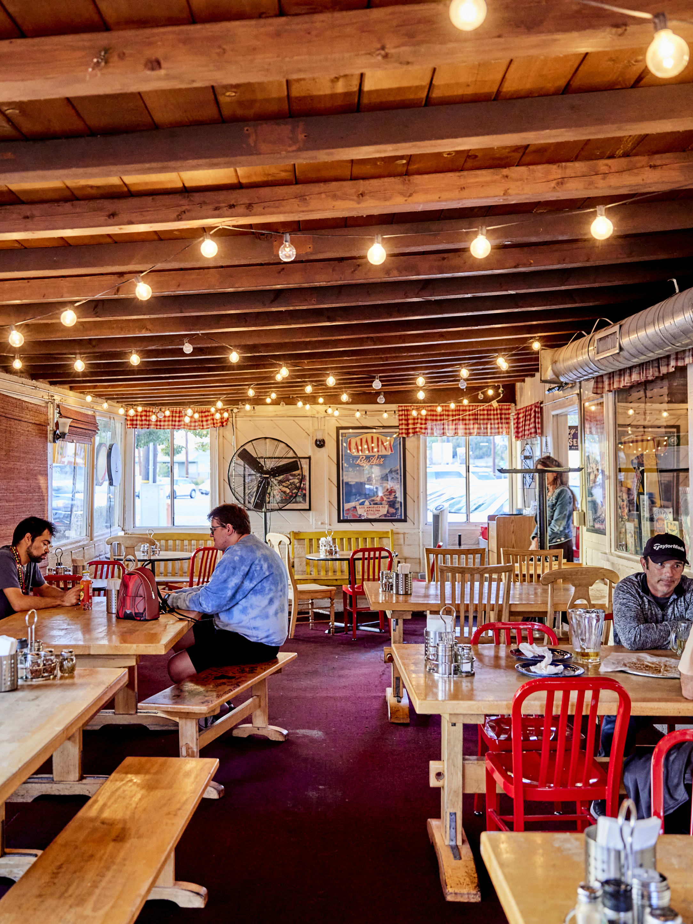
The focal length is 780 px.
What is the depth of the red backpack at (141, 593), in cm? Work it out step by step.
Endpoints: (139, 566), (139, 620)
True size ≈ 33.1 cm
Size in the image = 620 − 566 = 54 px
Distance = focal length × true size / size in the image = 780 × 33.1 / 54 = 478.1 cm
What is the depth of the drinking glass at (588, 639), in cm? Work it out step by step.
Endpoints: (586, 608), (586, 663)
True size ≈ 24.7 cm
Size in the image = 663 − 608 = 55 px
Distance = focal length × true size / size in the image = 780 × 24.7 / 55 = 350.3 cm
